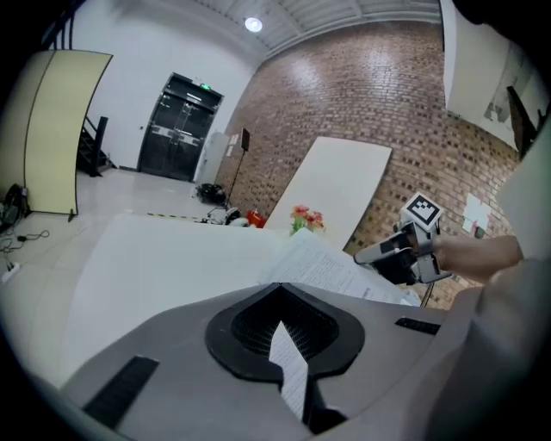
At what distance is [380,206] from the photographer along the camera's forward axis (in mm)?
1025

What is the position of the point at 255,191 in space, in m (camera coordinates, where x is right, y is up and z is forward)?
(-0.416, 0.495, 2.286)

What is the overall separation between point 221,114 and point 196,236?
17.147 ft

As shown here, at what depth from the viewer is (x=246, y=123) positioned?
2887 millimetres

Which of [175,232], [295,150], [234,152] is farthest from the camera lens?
[234,152]

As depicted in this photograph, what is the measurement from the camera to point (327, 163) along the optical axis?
1.273 m

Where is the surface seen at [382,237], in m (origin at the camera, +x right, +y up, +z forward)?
(0.943, -0.165, 0.990)

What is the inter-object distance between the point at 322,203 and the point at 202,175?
12.287 feet

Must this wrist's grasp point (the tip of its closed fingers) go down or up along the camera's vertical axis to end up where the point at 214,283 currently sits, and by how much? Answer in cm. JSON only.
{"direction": "down", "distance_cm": 8.0}

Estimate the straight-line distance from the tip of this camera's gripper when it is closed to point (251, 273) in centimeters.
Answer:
23.3

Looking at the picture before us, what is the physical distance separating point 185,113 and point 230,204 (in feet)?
11.601

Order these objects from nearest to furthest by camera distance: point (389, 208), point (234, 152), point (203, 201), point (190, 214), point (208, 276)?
point (208, 276), point (389, 208), point (190, 214), point (203, 201), point (234, 152)

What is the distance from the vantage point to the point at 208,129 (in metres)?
3.645

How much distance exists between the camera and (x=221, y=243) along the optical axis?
382mm

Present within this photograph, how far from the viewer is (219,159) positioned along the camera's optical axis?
3.589m

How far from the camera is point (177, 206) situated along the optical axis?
2.087 meters

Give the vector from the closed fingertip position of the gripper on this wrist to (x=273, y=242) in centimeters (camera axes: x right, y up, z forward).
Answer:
(-2.9, -4.5, 43.2)

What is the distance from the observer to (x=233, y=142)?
3.232 m

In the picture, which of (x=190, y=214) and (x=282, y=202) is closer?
(x=282, y=202)

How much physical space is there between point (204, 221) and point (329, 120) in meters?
2.239

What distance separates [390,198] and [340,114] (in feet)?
3.974

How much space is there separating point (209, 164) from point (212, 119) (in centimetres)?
179.7

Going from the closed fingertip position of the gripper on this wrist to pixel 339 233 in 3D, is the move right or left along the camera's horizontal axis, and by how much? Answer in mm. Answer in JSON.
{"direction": "right", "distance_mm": 500}

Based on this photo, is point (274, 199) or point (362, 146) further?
point (274, 199)

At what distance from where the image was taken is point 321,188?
1.240 meters

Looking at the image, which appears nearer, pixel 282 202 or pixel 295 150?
pixel 282 202

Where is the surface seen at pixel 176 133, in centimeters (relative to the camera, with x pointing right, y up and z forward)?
(-323.6, 275.0, 306.7)
